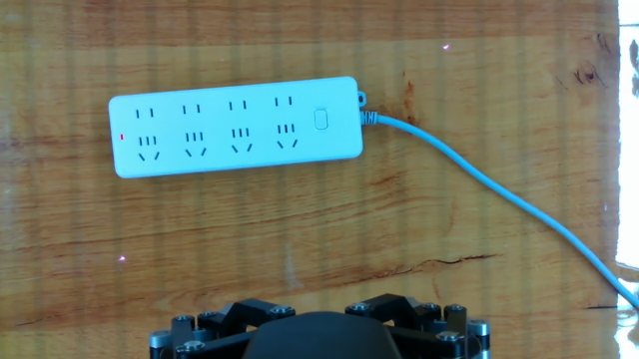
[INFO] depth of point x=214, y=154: 413 mm
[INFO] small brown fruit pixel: Small brown fruit not visible
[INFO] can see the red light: Yes
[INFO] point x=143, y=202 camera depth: 440 mm
